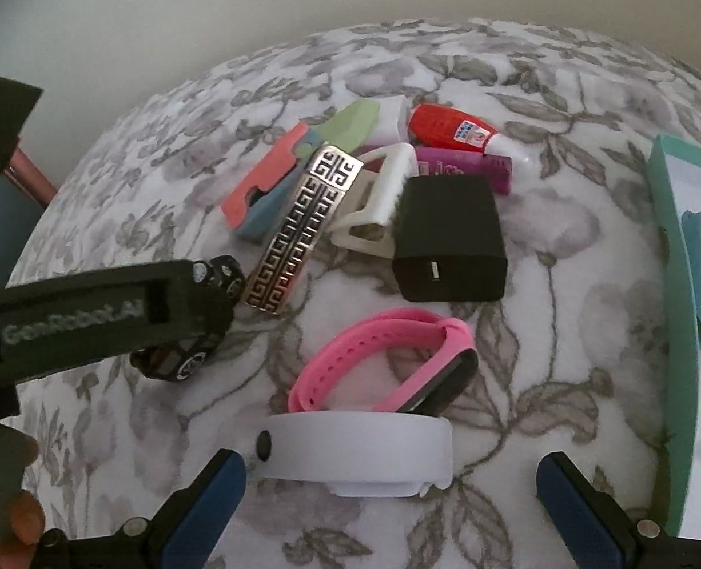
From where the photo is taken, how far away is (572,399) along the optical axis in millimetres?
107

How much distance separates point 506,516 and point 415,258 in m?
0.10

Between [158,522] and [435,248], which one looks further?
[435,248]

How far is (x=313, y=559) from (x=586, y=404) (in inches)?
4.82

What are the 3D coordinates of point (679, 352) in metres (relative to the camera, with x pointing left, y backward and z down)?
(-0.121, -0.086, 0.018)

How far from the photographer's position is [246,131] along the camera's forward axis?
275mm

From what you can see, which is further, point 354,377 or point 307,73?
point 307,73

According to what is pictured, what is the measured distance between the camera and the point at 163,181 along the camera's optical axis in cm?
28.8

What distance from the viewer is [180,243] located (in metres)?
0.23

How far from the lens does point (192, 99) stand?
42.3 centimetres

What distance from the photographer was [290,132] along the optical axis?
19.2cm

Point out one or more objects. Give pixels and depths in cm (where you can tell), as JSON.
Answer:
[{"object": "pink strap", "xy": [382, 359], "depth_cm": 14.0}, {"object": "red bottle", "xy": [451, 127], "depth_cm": 17.8}, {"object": "tray", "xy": [674, 319], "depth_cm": 9.7}, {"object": "toy car", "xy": [171, 360], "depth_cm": 14.9}, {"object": "silver metal band", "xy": [302, 233]}, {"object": "black cube", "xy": [451, 244], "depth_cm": 12.4}]

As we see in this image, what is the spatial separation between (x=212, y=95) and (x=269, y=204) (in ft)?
1.10

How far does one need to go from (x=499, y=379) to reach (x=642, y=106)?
0.24 meters

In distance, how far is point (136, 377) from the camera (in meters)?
0.18

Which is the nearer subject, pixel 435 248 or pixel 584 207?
pixel 435 248

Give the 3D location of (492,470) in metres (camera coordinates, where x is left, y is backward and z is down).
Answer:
(-0.050, -0.104, 0.065)

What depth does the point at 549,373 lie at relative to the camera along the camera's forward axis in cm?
11.5
